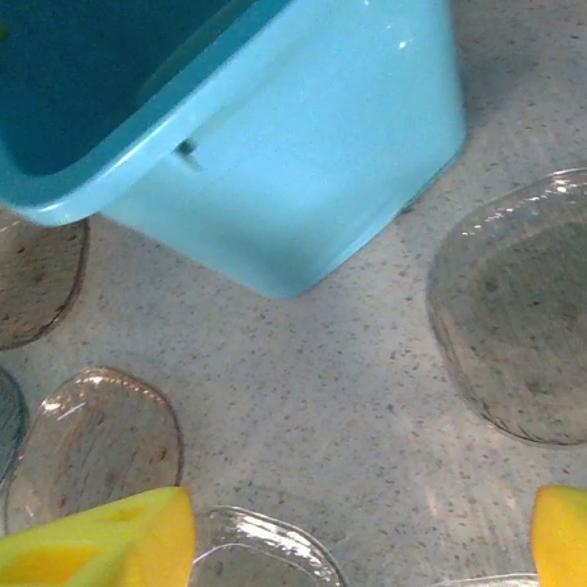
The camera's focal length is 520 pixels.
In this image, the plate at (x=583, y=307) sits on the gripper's right.
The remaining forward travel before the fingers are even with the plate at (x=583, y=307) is 18.8 centimetres.
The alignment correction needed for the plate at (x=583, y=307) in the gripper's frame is 12.3 centimetres to the right and 4.6 centimetres down.
